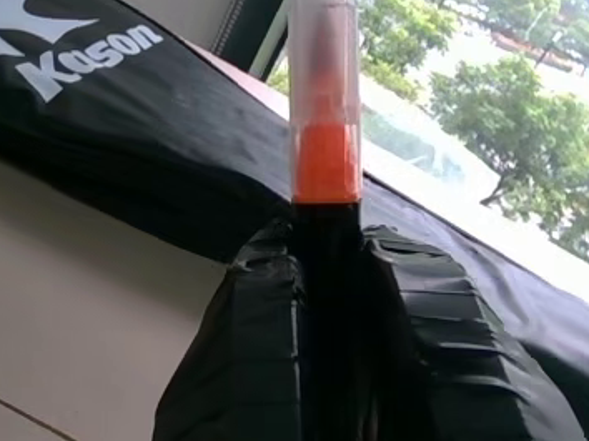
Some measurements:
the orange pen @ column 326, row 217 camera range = 9.0 cm
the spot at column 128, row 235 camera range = 29.4 cm
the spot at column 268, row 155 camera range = 33.4 cm
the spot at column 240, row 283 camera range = 7.5 cm
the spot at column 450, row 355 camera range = 6.4 cm
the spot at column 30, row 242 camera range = 26.3 cm
